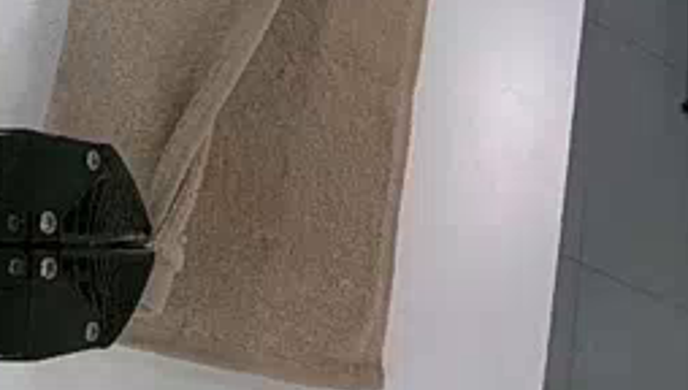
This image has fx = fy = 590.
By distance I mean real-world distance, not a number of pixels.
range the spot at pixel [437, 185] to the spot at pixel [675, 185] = 1616 mm.
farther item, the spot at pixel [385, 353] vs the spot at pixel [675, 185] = The spot at pixel [675, 185].
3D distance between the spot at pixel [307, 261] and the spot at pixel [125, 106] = 124 mm.
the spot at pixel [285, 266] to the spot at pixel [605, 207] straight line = 1447 mm.
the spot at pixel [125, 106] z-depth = 304 mm.
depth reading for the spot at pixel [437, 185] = 379 mm.
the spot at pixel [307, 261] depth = 326 mm.
